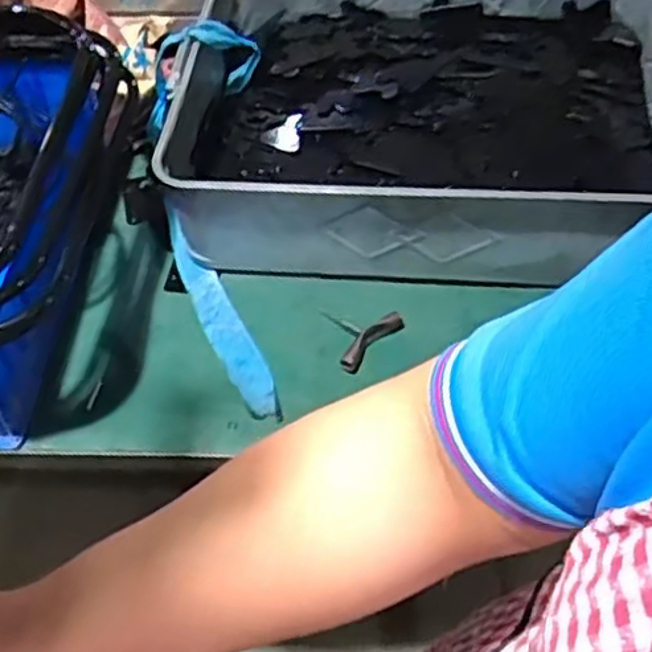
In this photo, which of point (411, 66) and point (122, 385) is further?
point (411, 66)

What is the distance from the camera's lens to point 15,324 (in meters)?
0.638

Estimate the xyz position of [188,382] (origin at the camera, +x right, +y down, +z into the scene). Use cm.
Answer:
(-12.8, 5.3, 76.7)

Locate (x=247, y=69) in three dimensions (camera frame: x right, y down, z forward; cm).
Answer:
(-8.8, -28.8, 92.9)

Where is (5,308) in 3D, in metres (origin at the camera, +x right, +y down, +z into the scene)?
(-0.246, -0.013, 0.630)

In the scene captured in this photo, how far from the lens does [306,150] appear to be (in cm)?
89.1

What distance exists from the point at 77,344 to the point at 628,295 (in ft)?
2.110

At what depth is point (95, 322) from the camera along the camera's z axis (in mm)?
822

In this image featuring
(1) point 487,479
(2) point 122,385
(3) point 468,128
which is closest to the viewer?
(1) point 487,479

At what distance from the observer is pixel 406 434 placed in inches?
15.01

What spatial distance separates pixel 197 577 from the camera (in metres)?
0.340

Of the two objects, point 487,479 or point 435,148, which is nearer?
point 487,479

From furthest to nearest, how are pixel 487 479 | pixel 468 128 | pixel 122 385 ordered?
pixel 468 128
pixel 122 385
pixel 487 479

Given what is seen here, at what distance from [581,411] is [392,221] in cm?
47.0

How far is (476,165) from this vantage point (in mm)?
836

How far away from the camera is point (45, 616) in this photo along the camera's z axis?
1.057 feet

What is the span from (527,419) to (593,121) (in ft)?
1.981

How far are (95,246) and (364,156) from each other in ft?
0.973

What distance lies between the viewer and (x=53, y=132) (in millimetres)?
780

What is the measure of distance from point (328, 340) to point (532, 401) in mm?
482

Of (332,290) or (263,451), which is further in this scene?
(332,290)

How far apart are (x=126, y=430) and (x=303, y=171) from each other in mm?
326

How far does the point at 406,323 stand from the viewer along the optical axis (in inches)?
31.44
